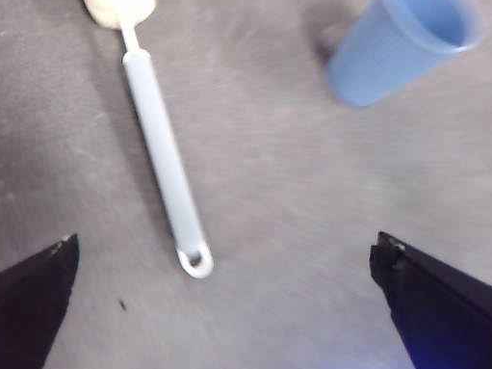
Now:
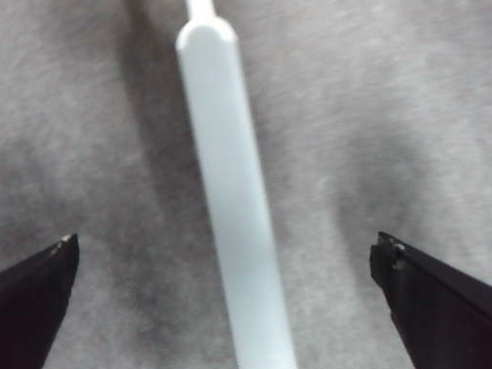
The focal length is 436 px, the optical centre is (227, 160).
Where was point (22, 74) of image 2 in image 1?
[40, 76]
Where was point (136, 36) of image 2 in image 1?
[98, 61]
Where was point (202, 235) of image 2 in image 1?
[139, 148]
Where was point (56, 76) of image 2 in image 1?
[58, 78]
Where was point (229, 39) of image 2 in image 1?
[149, 58]
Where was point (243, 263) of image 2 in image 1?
[162, 150]
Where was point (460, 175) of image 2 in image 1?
[252, 122]
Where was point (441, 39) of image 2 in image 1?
[239, 68]
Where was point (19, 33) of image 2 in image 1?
[37, 58]
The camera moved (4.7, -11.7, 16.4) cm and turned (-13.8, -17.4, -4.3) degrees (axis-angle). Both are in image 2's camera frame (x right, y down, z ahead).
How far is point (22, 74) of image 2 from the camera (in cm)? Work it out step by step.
Match in image 1: (40, 76)
Lens distortion: small
With the camera's turn undone = (40, 76) rotated by (13.8, 17.4, 4.3) degrees = (185, -39)
Shift in x = 185 − 22 = 163 px
Pixels from centre = 185 − 227 = -42 px
Depth = (focal length × move right − pixels from centre × move ahead) / shift = (436 × 4.7 − (-42) × 16.4) / 163 = (2049.2 − (-688.8)) / 163 = 2738 / 163 = 16.8 cm
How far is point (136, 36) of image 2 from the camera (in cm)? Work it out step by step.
Match in image 1: (98, 61)
Lens distortion: small
With the camera's turn undone = (98, 61) rotated by (13.8, 17.4, 4.3) degrees = (241, -57)
Shift in x = 241 − 136 = 105 px
Pixels from centre = 241 − 227 = 14 px
Depth = (focal length × move right − pixels from centre × move ahead) / shift = (436 × 4.7 − 14 × 16.4) / 105 = (2049.2 − 229.6) / 105 = 1819.6 / 105 = 17.3 cm
